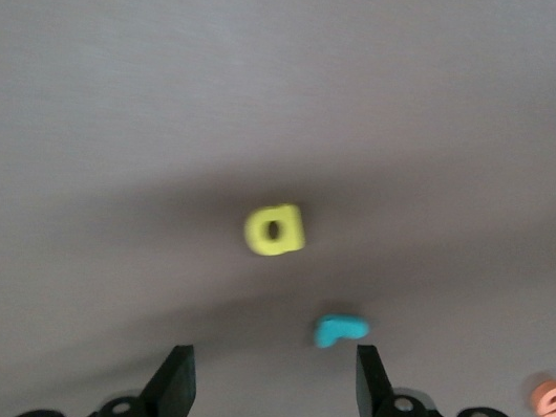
The range from the camera to the point at (284,295) is 0.220 metres.
In the depth comparison of the point at (116,50) and the point at (448,273), the closer one is the point at (116,50).
The point at (260,342) appears at a camera distance of 0.223 metres.
Looking through the camera, the point at (52,246) is about 0.201 metres away.
In camera coordinates, the point at (427,242) has a depth of 0.225 metres.
